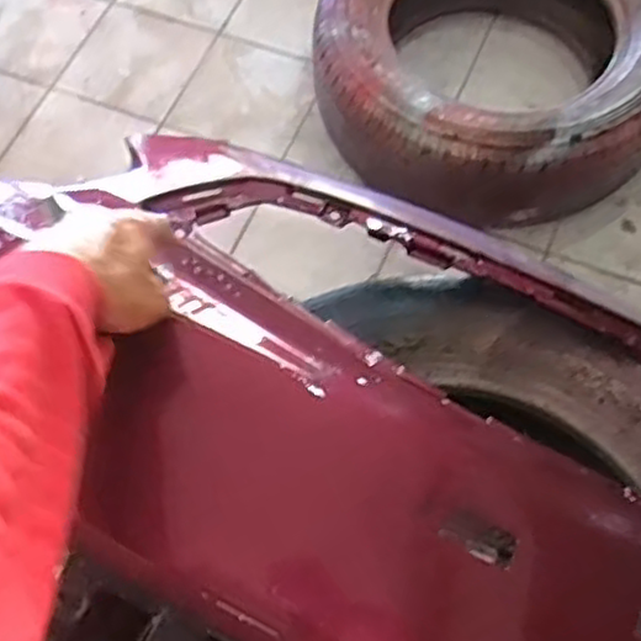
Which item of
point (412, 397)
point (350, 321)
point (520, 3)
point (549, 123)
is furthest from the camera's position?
point (520, 3)

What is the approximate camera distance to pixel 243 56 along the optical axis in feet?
6.102

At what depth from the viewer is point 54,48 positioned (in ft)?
6.026

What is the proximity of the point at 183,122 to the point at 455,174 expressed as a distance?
0.638m

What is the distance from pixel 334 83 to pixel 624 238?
0.653 meters

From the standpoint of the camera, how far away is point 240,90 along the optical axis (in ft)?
5.926

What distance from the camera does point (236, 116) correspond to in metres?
1.802

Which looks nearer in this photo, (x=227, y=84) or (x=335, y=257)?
(x=335, y=257)

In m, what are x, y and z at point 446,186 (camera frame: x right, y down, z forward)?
(0.231, -0.246, 1.506)

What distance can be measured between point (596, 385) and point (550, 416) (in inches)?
1.71

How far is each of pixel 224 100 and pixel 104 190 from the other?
3.866ft

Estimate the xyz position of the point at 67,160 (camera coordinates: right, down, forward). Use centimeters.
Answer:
(-55.5, -34.9, 174.7)

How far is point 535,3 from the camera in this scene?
5.663 feet

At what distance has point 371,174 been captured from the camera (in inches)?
63.87

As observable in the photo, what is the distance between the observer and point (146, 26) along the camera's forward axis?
190.6cm

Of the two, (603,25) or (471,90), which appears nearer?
(603,25)

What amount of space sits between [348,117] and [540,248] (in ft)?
1.486

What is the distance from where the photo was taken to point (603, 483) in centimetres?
56.3

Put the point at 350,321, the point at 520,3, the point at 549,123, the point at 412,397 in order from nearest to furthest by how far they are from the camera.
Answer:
the point at 412,397 → the point at 350,321 → the point at 549,123 → the point at 520,3

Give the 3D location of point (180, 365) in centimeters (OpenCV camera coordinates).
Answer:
(-10.8, 3.5, 61.6)

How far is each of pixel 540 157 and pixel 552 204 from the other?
134 millimetres

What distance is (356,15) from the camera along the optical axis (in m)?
1.592

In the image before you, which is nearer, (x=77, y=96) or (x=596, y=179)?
(x=596, y=179)
